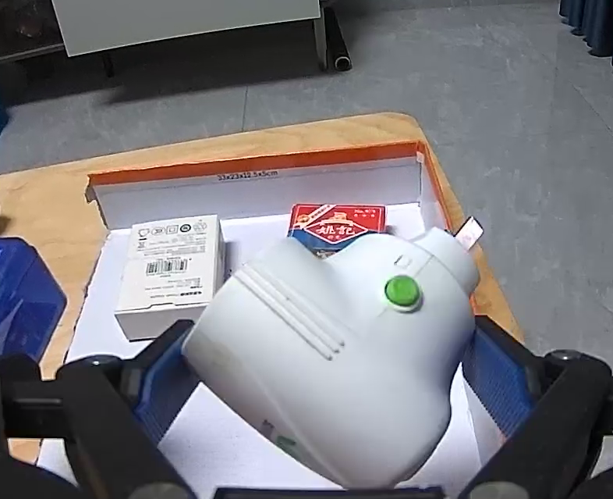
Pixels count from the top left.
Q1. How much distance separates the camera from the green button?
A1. The green button sits about 11.3 centimetres away.

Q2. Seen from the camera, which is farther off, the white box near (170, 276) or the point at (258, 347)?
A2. The white box near (170, 276), it's more distant.

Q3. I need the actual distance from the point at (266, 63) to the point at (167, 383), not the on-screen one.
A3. Just about 144.7 centimetres.

